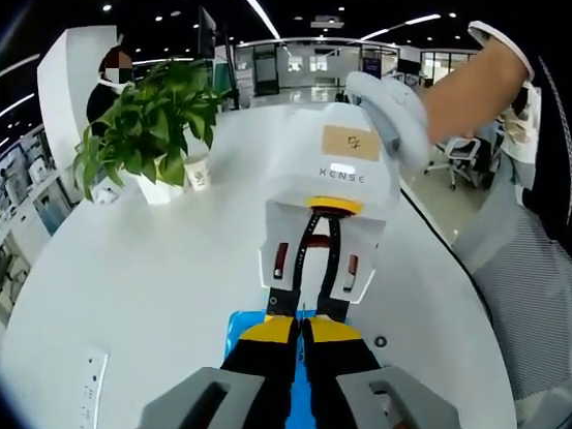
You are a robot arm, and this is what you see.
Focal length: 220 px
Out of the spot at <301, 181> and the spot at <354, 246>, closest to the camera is the spot at <301, 181>.
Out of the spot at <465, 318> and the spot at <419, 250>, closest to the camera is the spot at <465, 318>.
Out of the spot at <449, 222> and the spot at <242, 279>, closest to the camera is the spot at <242, 279>.
